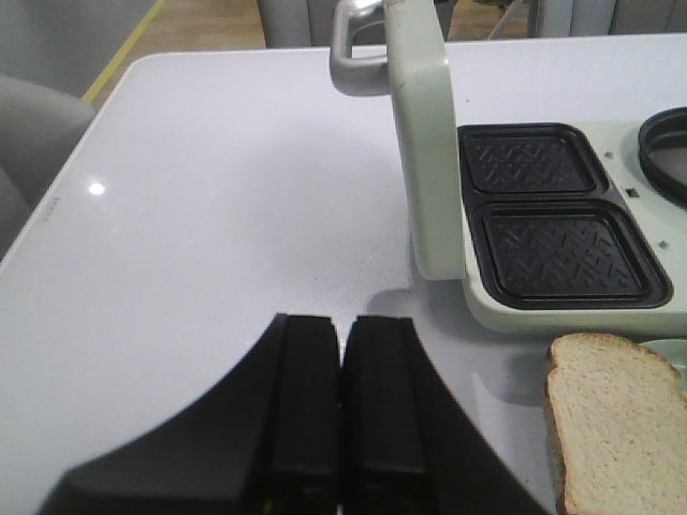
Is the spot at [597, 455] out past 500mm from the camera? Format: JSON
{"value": false}
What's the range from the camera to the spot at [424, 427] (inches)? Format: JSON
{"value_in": 3.1}
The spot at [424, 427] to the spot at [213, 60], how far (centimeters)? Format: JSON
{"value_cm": 84.5}
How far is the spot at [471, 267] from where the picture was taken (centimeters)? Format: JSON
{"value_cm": 41.3}
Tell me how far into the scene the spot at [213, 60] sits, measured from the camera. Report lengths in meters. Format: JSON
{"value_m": 0.837}
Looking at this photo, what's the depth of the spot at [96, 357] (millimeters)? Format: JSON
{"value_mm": 436}
